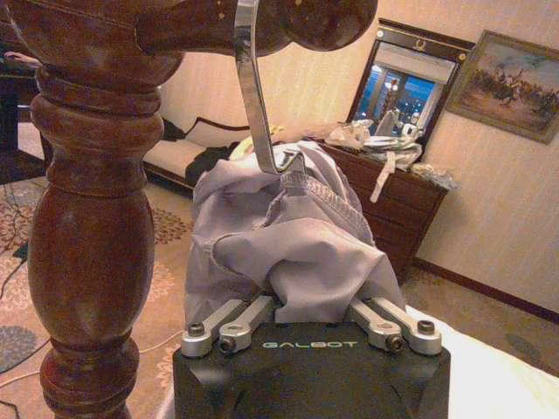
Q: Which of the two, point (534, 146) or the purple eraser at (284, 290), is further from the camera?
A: not visible
Q: Give the pixel coordinates of the dark turned wooden post.
A: (88, 219)
Q: distance from camera to point (343, 131)? (in cm) No need to be exact. Write numbers in words.
A: two hundred seventy-six centimetres
